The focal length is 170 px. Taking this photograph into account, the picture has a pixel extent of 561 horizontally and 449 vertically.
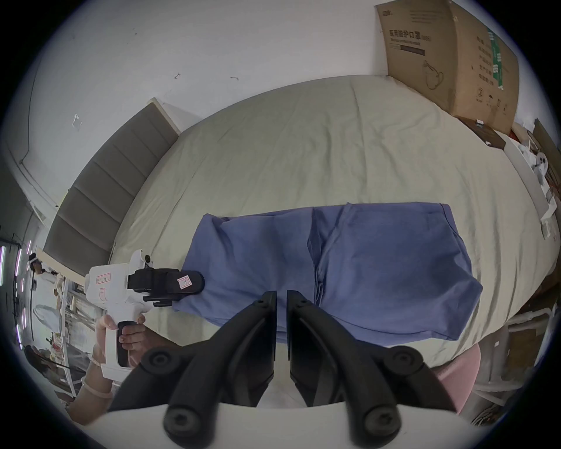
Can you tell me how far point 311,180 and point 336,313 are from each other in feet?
0.744

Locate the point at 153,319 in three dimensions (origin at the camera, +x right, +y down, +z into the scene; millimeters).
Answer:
(-276, 204, 252)

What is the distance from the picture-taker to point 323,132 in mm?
370

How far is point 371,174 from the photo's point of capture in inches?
10.33

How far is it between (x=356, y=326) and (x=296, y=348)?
12.3 centimetres

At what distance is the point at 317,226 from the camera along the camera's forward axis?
22.7cm

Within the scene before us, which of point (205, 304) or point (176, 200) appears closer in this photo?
point (205, 304)

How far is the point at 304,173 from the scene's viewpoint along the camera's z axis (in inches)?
12.35

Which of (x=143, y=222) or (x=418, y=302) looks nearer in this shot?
(x=418, y=302)

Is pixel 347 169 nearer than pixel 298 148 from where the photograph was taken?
Yes

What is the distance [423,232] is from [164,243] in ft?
1.725

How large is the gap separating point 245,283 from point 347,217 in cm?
16.9

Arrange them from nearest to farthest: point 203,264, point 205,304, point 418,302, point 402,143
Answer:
1. point 418,302
2. point 205,304
3. point 203,264
4. point 402,143

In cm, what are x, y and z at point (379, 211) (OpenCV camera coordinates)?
(14.7, -2.0, 21.7)

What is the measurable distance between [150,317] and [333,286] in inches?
15.07

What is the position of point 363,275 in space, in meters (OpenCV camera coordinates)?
(0.100, 0.061, 0.178)

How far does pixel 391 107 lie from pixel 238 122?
588 millimetres

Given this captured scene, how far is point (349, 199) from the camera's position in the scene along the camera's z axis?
9.92 inches

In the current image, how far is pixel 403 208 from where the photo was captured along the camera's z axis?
8.15 inches

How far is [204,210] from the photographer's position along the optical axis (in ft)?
1.171

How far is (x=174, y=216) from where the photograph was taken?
0.395 m

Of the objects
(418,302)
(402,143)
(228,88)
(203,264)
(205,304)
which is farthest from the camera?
(228,88)

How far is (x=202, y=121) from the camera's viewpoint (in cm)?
90.1
